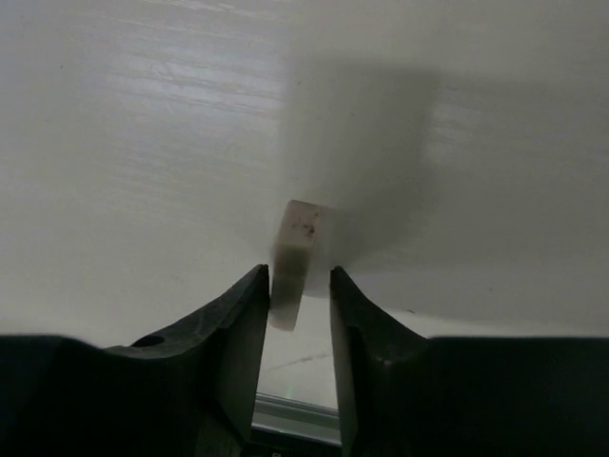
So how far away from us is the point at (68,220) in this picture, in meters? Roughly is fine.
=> 0.16 m
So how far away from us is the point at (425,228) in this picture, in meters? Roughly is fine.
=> 0.13 m
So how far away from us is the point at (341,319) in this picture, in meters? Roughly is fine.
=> 0.10 m
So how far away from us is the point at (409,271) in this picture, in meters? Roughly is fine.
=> 0.14 m
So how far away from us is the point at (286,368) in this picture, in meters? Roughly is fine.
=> 0.22 m
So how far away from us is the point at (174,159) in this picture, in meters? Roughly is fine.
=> 0.13 m
